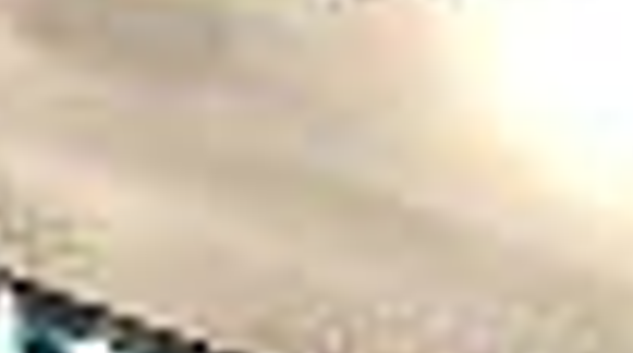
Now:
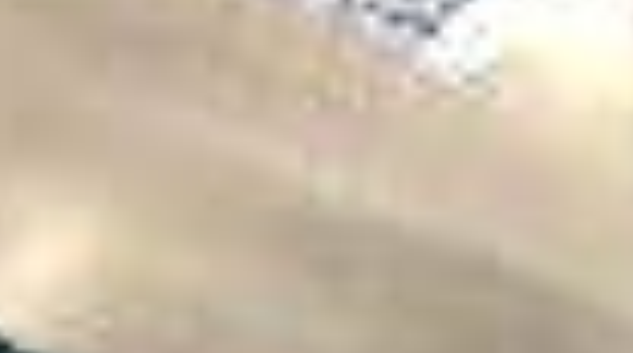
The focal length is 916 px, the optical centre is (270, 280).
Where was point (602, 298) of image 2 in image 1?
out of view
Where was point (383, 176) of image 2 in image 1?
[490, 195]
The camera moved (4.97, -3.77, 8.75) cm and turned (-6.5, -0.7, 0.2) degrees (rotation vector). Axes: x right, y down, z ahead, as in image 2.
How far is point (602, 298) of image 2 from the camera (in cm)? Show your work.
Match in image 1: out of view, so can't triangulate
Depth: about 18.6 cm
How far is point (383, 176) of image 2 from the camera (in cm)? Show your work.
Match in image 1: (490, 195)
Lens distortion: small
With the camera's turn undone = (490, 195) rotated by (6.5, 0.7, -0.2) degrees = (505, 87)
Shift in x = 505 - 383 = 122 px
Pixels from centre = 505 - 270 = 235 px
Depth = (focal length * move right - pixels from centre * move ahead) / shift = (916 * 4.97 - 235 * 8.75) / 122 = (4552.52 - 2056.25) / 122 = 2496.27 / 122 = 20.5 cm
